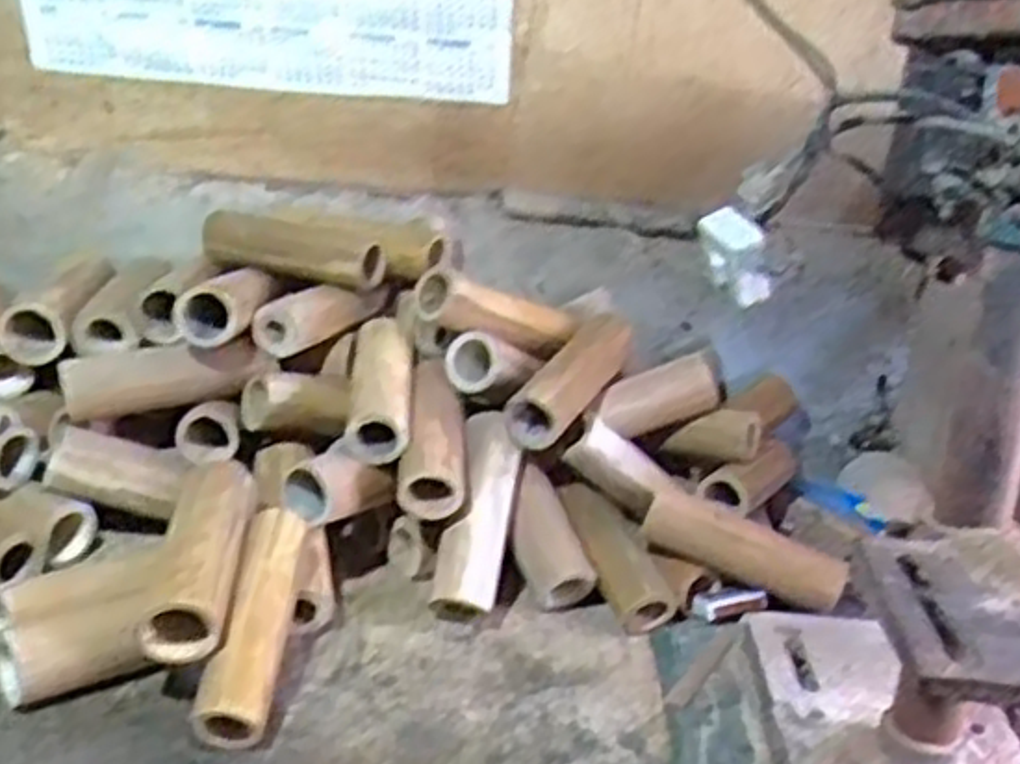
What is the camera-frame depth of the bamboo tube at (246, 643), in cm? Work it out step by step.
Edge pixels: (281, 507), (220, 747)
Physical size across the view ≈ 18.0 cm
Apparent size = sqrt((281 - 220)^2 + (747 - 507)^2) = 248 px
Focal length ≈ 1140 px
Distance = focal length * physical size / apparent size = 1140 * 18.0 / 248 = 82.7 cm
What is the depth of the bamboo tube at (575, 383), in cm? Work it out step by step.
Edge pixels: (626, 320), (514, 440)
Physical size across the view ≈ 15.4 cm
Apparent size = sqrt((626 - 514)^2 + (440 - 320)^2) = 164 px
Distance = focal length * physical size / apparent size = 1140 * 15.4 / 164 = 107.0 cm
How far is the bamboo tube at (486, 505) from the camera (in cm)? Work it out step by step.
Edge pixels: (498, 411), (459, 616)
Physical size across the view ≈ 18.0 cm
Apparent size = sqrt((498 - 459)^2 + (616 - 411)^2) = 209 px
Distance = focal length * physical size / apparent size = 1140 * 18.0 / 209 = 98.2 cm
